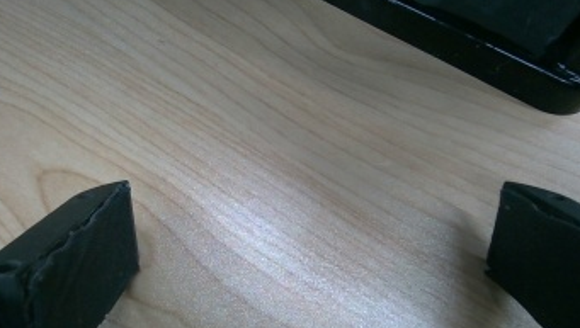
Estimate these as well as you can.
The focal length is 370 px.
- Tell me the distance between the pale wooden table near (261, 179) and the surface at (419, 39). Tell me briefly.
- I get 2.9 in.
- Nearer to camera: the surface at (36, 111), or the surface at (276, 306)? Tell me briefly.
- The surface at (276, 306), I think.
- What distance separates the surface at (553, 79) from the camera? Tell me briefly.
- 4.4 in.
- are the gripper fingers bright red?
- No, the gripper fingers are black.
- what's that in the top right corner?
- It's a glossy black object with a rounded corner, only partly in view.
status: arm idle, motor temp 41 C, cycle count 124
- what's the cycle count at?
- 124 cycles
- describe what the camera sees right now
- Two dark gripper fingers reach in from the lower left and right over a light wood-grain surface, with part of a shiny black item at the upper right.
